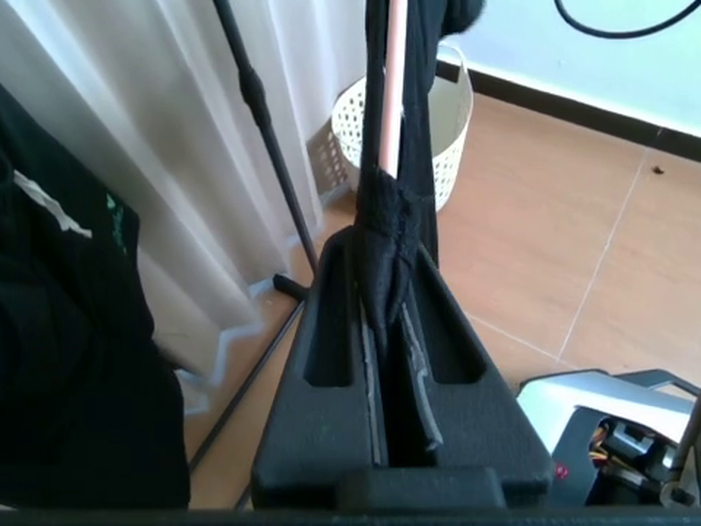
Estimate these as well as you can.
Tell me the distance between the camera and the surface at (41,246). Give it in cm.
approximately 51 cm
Estimate depth: the surface at (253,100). Give it in cm.
approximately 71 cm
Camera distance of the surface at (97,146) in cm?
approximately 73 cm
